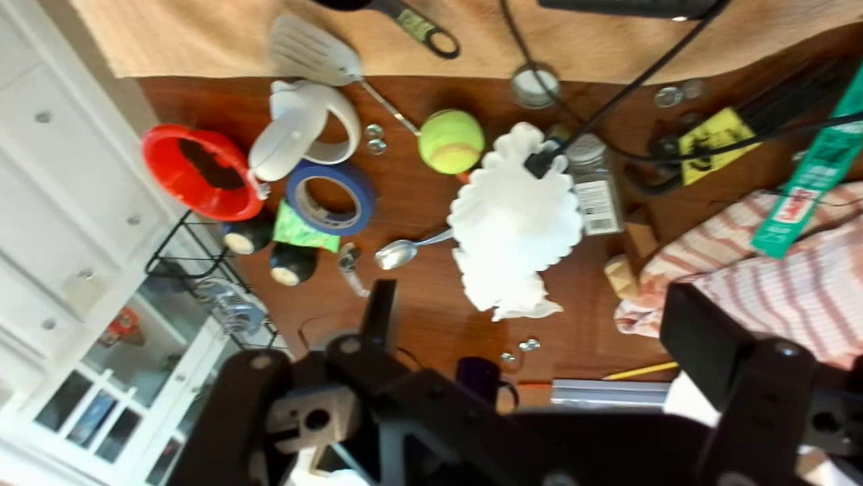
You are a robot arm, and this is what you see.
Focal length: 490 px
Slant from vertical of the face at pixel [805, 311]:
57°
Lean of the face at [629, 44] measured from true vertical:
88°
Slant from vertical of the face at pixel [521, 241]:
77°
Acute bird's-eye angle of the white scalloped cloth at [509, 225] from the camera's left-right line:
85°
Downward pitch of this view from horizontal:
39°
